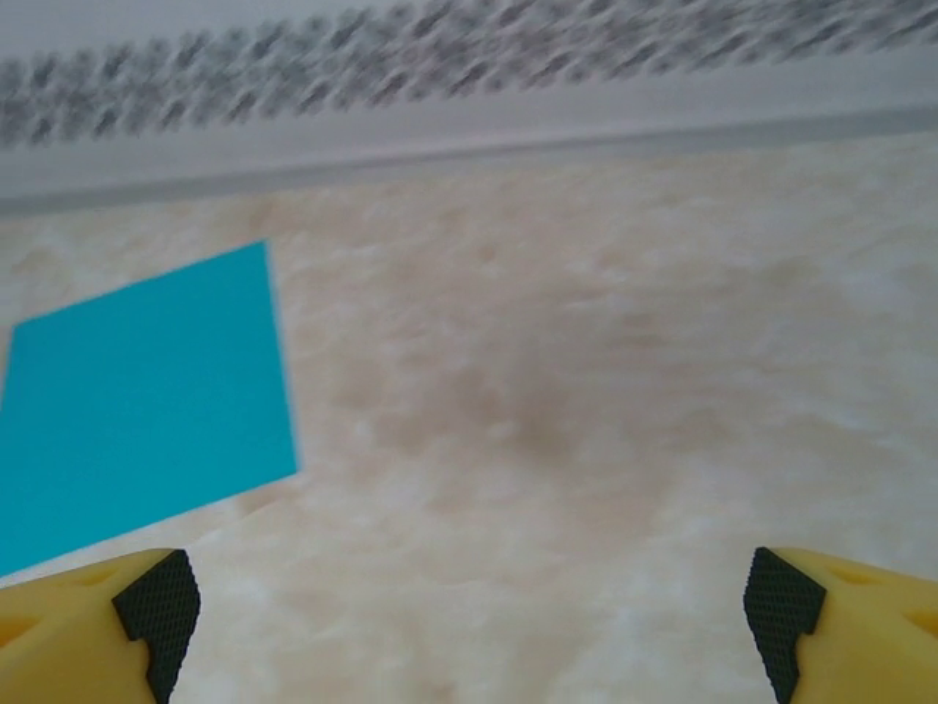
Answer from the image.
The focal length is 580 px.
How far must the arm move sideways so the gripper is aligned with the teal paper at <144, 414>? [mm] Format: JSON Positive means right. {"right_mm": -206}
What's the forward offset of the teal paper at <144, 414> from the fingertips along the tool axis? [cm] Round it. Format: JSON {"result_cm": 24}
